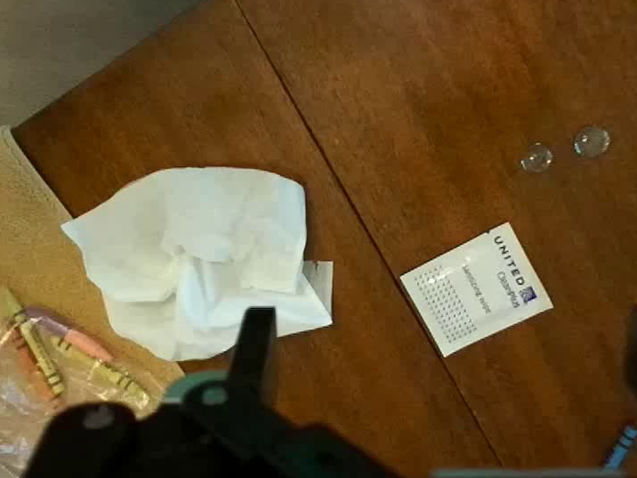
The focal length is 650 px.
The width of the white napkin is 15 cm.
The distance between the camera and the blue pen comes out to 42 cm.
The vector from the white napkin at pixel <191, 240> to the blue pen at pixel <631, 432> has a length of 31 cm.
